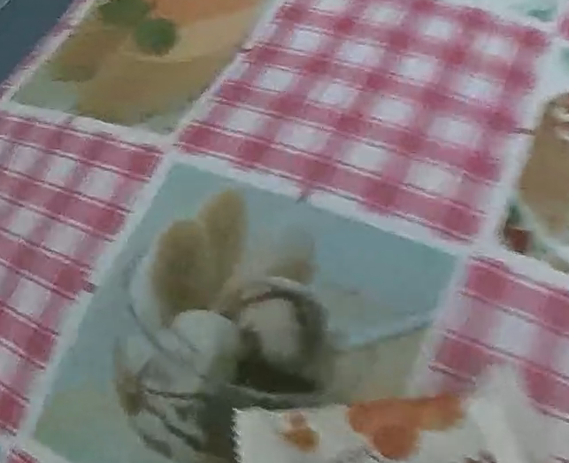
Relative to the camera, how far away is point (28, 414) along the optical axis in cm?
17.3

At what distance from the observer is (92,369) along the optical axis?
6.98 inches

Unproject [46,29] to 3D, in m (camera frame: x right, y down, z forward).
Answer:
(-0.145, -0.125, 0.288)

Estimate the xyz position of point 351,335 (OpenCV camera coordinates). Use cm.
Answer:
(2.1, 3.3, 16.9)

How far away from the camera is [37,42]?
283 millimetres

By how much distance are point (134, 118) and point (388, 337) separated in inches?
5.74

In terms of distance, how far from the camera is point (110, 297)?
189 mm

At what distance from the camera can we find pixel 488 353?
159mm

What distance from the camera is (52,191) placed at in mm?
220

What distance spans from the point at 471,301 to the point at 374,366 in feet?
0.13

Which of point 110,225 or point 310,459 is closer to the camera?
point 310,459

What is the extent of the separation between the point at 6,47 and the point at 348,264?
258 millimetres

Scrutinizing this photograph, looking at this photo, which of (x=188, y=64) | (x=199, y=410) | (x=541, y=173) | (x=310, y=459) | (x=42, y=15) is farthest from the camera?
(x=42, y=15)

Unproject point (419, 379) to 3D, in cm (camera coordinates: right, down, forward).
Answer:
(4.1, 4.5, 15.8)

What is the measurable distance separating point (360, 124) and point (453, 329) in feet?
0.29

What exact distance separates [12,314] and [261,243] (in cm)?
10.2

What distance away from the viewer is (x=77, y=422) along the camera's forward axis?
169 mm

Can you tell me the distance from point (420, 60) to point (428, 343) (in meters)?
0.13

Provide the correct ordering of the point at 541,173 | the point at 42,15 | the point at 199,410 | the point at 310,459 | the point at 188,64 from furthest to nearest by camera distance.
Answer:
1. the point at 42,15
2. the point at 188,64
3. the point at 541,173
4. the point at 199,410
5. the point at 310,459

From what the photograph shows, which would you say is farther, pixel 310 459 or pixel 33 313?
pixel 33 313

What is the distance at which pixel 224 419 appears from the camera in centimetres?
16.2

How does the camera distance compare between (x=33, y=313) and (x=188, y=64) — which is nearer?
(x=33, y=313)

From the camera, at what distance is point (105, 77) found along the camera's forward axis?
9.85 inches
